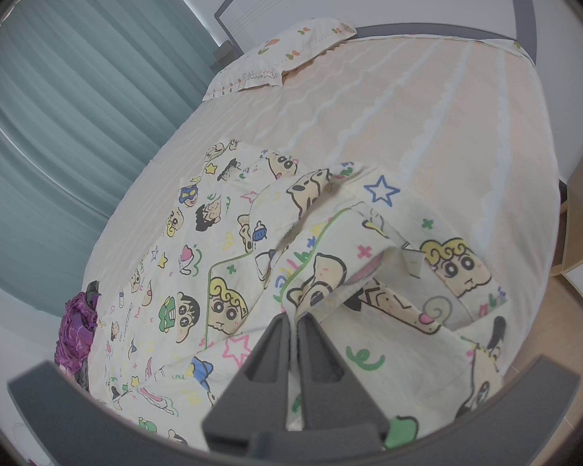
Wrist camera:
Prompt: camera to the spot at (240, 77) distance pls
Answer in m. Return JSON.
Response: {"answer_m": 0.472}

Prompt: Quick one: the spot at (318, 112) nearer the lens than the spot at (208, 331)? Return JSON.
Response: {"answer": false}

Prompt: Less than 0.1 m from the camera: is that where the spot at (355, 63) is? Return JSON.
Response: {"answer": false}

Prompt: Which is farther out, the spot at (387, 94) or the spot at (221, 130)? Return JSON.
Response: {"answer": "spot at (221, 130)"}

